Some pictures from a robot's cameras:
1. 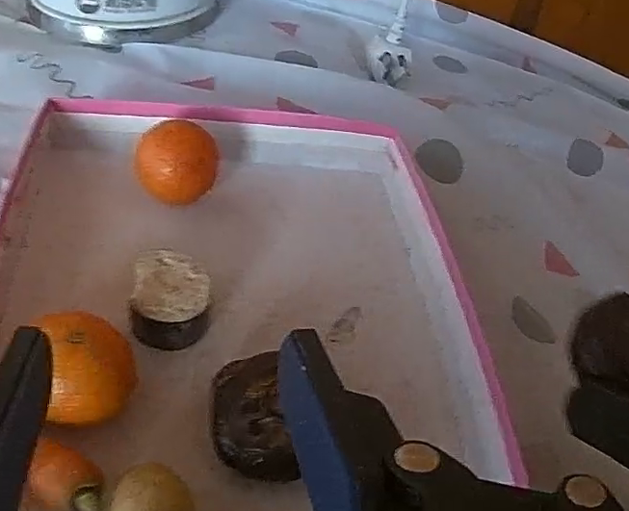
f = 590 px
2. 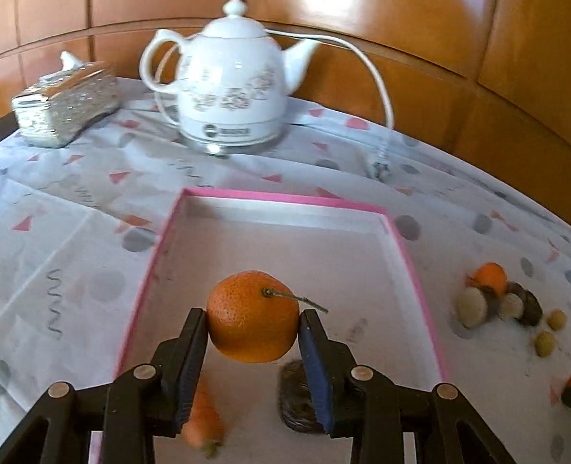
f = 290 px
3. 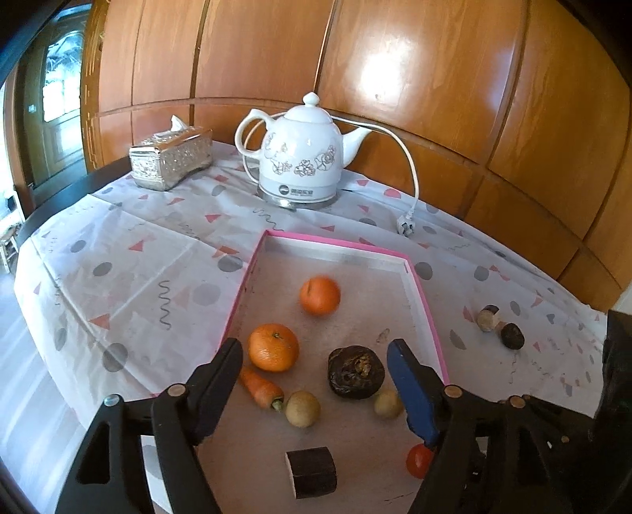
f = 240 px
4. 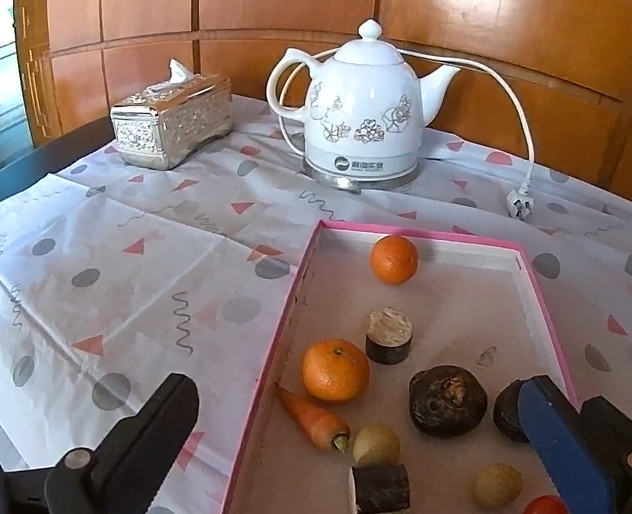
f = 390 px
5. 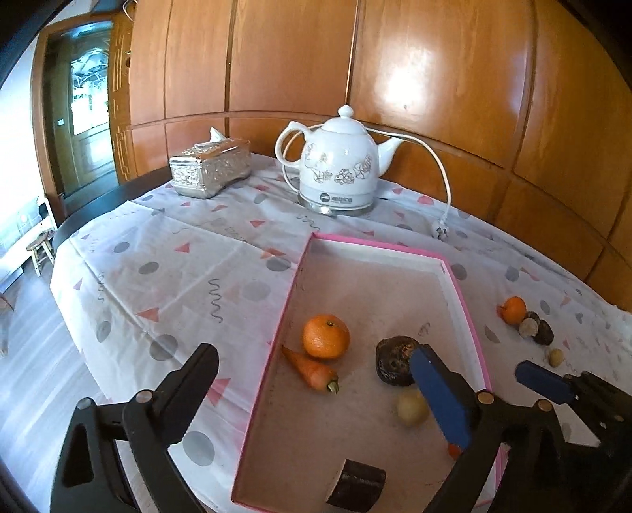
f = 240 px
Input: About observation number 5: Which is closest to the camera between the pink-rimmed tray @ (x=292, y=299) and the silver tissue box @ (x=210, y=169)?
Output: pink-rimmed tray
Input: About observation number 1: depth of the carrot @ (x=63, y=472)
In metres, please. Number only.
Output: 0.155
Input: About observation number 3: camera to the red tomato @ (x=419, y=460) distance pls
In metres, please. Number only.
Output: 0.125
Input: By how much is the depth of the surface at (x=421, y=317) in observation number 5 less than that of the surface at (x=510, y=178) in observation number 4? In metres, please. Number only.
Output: 0.226
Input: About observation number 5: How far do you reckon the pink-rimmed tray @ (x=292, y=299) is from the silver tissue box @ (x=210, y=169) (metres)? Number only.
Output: 0.363
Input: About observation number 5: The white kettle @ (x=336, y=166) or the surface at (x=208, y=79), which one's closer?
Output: white kettle @ (x=336, y=166)
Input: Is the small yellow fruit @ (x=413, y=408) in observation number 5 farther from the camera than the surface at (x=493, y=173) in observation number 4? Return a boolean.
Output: false
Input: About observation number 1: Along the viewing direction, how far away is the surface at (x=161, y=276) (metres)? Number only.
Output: 0.211
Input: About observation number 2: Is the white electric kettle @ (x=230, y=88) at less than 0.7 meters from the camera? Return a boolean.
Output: true
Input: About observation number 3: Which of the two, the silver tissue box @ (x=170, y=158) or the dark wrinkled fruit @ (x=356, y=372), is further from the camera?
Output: silver tissue box
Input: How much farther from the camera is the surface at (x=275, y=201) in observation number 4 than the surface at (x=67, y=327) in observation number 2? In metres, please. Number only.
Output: 0.265
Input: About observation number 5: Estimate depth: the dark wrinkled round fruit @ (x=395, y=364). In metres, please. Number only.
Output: 0.178
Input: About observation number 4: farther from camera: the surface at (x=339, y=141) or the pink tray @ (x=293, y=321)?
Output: surface at (x=339, y=141)
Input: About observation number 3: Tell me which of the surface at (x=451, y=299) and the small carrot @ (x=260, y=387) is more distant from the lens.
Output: surface at (x=451, y=299)
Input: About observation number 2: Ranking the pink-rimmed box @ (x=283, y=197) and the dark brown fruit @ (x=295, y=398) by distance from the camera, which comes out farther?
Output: pink-rimmed box
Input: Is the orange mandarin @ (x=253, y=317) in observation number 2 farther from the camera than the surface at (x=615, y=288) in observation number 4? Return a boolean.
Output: false
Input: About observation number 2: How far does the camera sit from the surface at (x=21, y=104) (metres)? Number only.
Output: 0.282
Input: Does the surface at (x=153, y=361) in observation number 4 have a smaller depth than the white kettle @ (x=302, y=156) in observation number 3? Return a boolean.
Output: true
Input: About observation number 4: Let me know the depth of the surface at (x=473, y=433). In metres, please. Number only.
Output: 0.200
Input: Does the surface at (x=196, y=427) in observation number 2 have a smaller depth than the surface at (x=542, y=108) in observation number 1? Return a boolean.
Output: true
